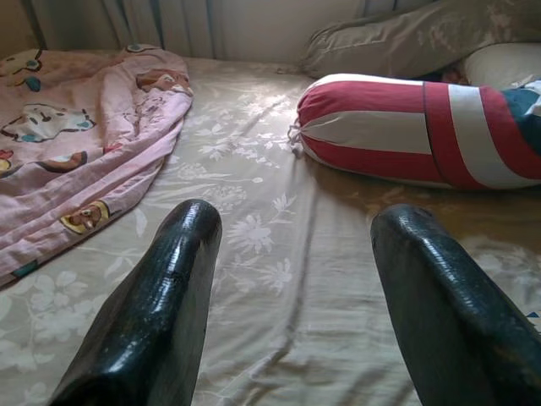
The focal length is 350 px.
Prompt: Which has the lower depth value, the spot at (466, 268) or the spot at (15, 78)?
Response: The closer one is the spot at (466, 268).

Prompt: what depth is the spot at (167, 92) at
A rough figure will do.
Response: Somewhere near 91 centimetres.

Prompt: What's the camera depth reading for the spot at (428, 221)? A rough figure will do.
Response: It's roughly 9 centimetres from the lens.

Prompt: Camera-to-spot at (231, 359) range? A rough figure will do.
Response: I'd estimate 42 centimetres.

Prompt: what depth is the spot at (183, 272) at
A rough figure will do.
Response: Looks like 7 centimetres.

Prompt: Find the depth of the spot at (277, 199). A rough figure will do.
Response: 68 centimetres or so.

